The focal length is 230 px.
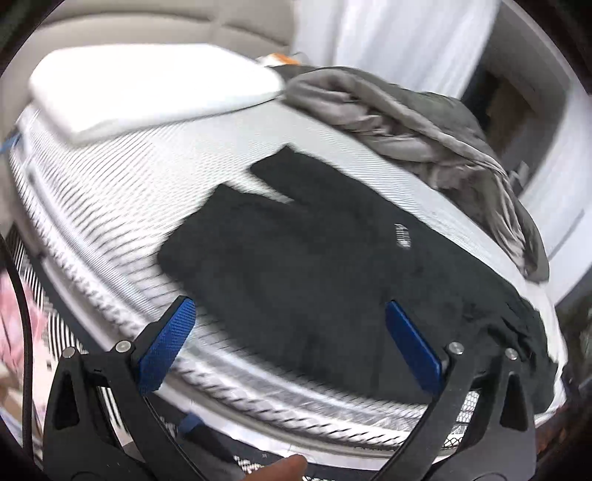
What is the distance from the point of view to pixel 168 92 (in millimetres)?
324

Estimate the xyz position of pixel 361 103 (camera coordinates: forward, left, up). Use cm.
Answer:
(65.7, -24.2, 44.9)

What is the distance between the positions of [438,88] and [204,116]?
6.529ft

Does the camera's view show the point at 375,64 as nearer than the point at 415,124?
No

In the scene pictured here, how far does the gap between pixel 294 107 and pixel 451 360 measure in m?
0.887

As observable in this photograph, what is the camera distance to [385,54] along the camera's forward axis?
4.661 ft

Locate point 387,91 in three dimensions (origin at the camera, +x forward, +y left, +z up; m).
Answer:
(0.597, -0.324, 0.480)

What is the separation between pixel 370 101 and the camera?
2.055 feet

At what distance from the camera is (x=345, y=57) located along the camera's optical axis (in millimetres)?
1553

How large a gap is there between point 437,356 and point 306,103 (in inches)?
32.91

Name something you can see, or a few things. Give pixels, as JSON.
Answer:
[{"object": "small white label", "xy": [401, 237]}, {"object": "white pillow", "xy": [147, 85]}]

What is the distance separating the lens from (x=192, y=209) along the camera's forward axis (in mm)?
256

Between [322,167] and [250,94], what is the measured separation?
373mm

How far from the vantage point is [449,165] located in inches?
27.11

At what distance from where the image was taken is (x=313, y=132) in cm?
65.3

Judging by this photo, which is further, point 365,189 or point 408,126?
point 408,126

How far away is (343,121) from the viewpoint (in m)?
0.710

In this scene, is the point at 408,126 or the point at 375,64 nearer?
the point at 408,126
